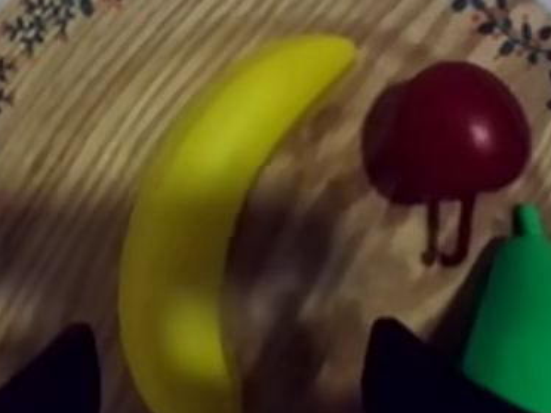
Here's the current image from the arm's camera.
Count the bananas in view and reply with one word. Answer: One
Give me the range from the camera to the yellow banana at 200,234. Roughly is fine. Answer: ~18 cm.
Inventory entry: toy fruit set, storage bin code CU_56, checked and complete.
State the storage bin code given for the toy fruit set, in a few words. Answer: CU_56
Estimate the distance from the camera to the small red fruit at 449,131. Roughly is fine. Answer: ~18 cm.
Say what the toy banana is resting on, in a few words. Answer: On a wood-grain surface
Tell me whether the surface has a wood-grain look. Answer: Yes, the surface has a wood-grain look.
